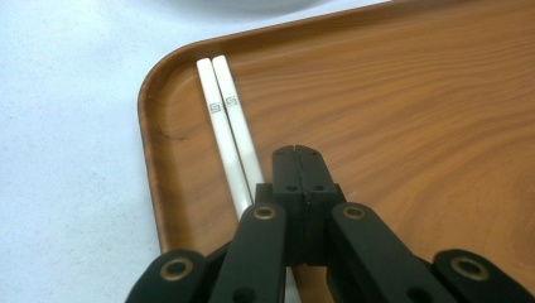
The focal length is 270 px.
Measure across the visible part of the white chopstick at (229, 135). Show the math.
Actual size: about 1.4 cm
Edges: (216, 139), (247, 131)
Apparent size = sqrt((247 - 216)^2 + (139 - 131)^2) = 32 px
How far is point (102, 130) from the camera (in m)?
0.128
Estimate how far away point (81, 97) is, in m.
0.136
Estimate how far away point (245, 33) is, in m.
0.139
